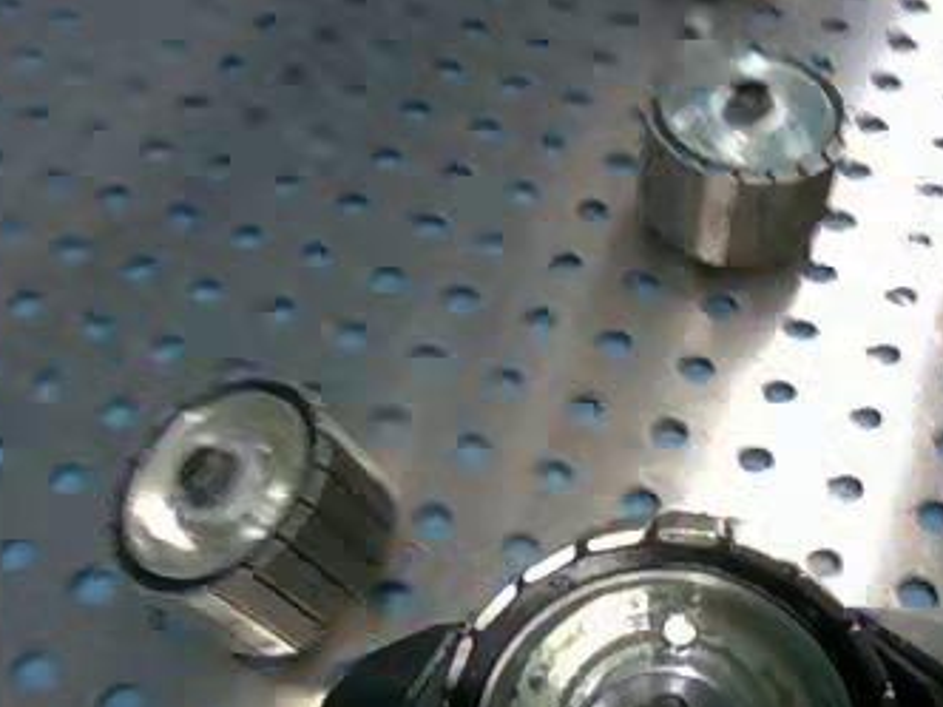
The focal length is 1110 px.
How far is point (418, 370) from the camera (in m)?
0.231
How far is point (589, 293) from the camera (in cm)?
24.1
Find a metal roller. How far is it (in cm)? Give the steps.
Position in the image: (254, 509)
Edge pixels: (151, 442), (368, 589)
Span in the image = sqrt((368 - 151)^2 + (589 - 442)^2) = 262 px
Physical span: about 4.4 cm
Distance = focal length * physical span / span in the image = 1110 * 4.4 / 262 = 18.6 cm
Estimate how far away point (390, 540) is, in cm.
21.0
